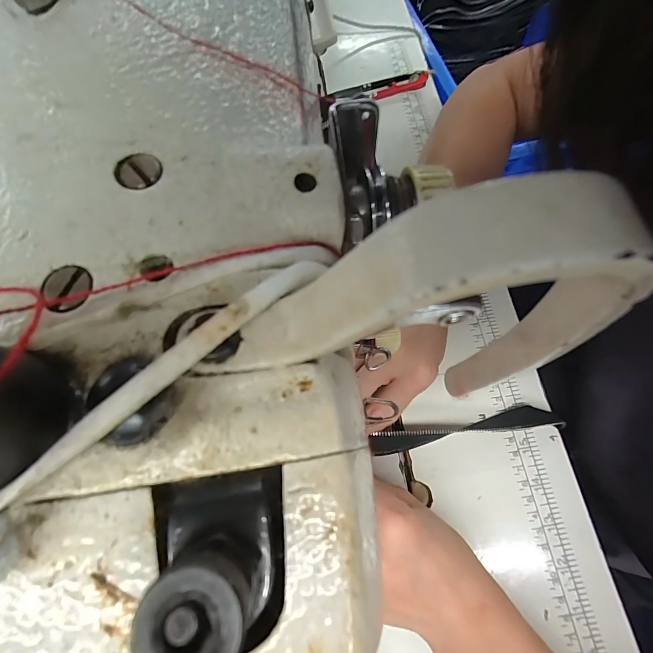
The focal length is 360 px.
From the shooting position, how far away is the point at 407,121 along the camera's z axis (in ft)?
1.168

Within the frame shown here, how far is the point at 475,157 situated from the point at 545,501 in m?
0.256

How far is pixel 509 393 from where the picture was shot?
0.270 metres

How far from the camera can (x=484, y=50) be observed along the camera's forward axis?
665 millimetres

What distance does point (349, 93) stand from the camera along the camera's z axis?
1.193 ft

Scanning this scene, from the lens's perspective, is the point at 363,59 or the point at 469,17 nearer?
the point at 363,59

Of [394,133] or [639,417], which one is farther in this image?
[394,133]

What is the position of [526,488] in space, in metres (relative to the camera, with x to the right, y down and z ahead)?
(0.139, 0.113, 0.248)

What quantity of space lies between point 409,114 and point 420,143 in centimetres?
3.9

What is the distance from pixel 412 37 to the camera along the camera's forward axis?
1.311 feet

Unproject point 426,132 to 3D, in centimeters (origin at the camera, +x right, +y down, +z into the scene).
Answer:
(9.9, -19.1, 35.0)

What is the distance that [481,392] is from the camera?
272 millimetres

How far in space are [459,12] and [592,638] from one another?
31.71 inches

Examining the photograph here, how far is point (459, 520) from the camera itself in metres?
0.251

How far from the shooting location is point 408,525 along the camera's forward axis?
0.179 metres

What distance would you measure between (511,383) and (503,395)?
0.040ft

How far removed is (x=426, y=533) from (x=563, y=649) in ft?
0.447

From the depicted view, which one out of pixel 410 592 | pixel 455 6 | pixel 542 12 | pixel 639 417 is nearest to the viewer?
pixel 410 592

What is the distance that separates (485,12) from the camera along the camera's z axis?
606mm

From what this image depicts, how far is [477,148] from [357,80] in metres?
0.173

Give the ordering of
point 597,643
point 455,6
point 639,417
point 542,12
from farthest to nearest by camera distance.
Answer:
point 542,12 → point 455,6 → point 639,417 → point 597,643

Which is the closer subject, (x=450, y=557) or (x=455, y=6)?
(x=450, y=557)

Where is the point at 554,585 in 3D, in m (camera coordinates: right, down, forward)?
(0.148, 0.169, 0.232)
